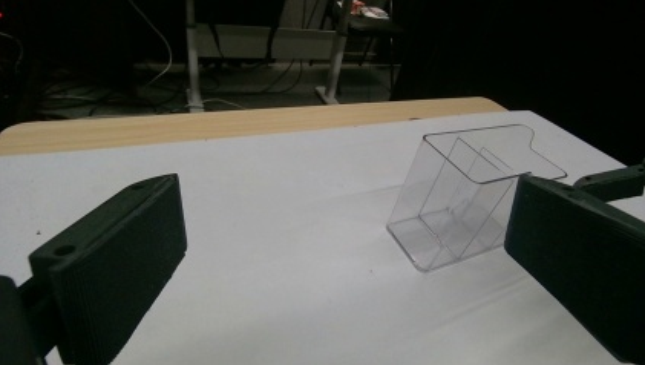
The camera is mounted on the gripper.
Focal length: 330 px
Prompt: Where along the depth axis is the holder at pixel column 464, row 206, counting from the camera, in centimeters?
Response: The holder at pixel column 464, row 206 sits about 23.6 centimeters away.

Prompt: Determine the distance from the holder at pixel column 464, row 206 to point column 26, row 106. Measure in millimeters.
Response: That's roughly 1652 millimeters.

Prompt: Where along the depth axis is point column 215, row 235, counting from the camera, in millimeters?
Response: Depth: 280 millimeters.

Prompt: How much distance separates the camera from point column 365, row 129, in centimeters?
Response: Depth: 46.2 centimeters.

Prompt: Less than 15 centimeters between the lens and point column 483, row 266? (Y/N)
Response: N

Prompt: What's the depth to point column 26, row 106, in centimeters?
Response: Depth: 127.8 centimeters.

